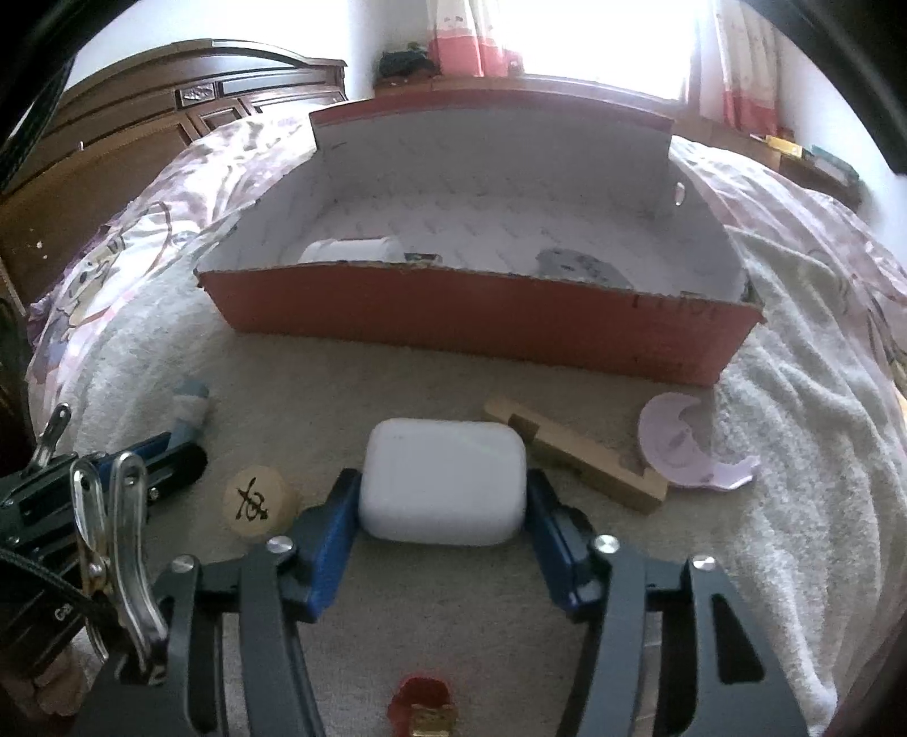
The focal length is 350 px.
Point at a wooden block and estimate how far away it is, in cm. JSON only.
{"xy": [577, 460], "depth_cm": 11.2}
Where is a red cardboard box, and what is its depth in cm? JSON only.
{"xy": [482, 329], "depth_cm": 13.7}
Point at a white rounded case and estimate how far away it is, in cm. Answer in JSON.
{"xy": [443, 482], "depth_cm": 10.4}
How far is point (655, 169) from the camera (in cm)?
17.7
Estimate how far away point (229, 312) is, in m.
0.171
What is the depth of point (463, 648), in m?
0.089
